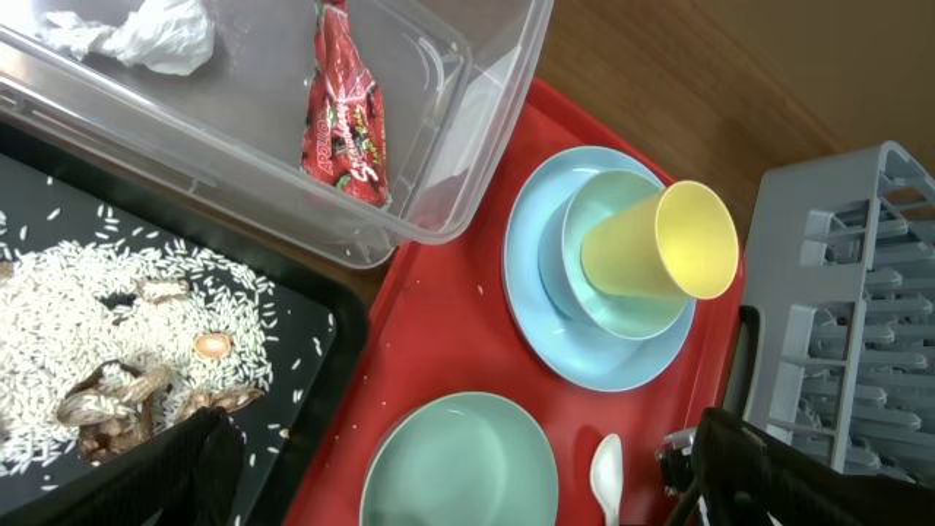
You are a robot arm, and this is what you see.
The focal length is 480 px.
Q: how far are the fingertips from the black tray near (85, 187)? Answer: My estimate: 10.0 in.
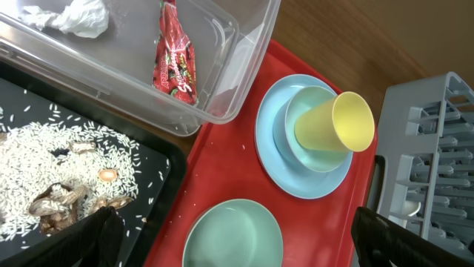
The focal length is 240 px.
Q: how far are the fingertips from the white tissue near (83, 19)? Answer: My estimate: 10.3 in.
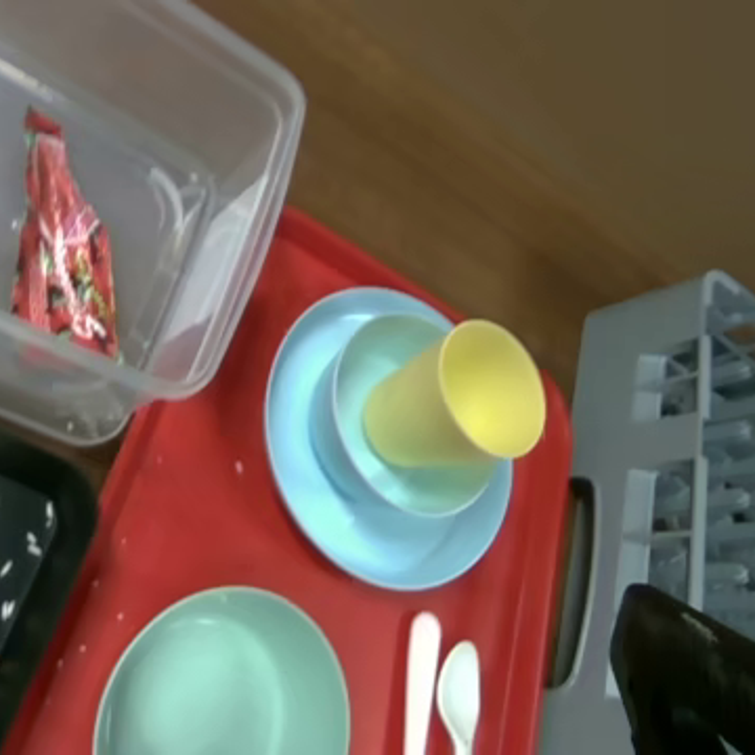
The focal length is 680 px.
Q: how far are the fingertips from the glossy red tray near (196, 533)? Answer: My estimate: 10.8 in.
